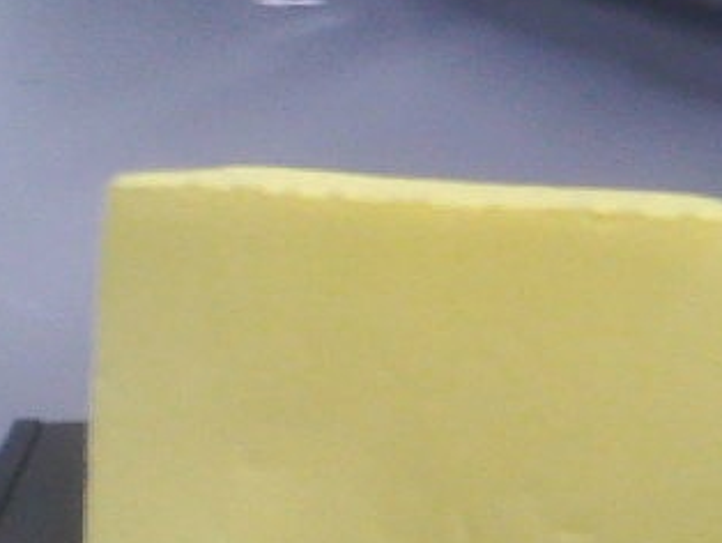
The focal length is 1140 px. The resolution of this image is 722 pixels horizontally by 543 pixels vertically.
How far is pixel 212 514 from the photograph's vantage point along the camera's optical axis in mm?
93

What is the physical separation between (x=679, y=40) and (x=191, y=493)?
8.922 ft

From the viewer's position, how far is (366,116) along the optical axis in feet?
7.595

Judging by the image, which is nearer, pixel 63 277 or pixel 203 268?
pixel 203 268

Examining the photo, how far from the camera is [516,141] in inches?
87.73

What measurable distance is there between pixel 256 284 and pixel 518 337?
2.1 centimetres

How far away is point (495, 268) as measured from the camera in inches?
3.44

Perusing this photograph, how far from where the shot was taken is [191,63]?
2.510m

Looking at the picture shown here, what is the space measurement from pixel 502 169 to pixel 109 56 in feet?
3.144

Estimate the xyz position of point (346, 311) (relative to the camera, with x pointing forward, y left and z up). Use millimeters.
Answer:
(89, 1, -3)

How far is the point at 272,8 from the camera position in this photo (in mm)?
2775

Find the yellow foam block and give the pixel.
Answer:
(442, 477)

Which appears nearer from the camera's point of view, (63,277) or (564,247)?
(564,247)

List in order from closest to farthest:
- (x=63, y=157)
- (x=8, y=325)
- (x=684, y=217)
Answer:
(x=684, y=217) → (x=8, y=325) → (x=63, y=157)

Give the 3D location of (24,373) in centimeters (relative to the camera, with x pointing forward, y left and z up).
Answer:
(167.5, 47.6, -14.3)

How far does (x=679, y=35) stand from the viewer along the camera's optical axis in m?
2.664

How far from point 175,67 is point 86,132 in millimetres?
324

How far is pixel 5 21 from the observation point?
268.8 cm
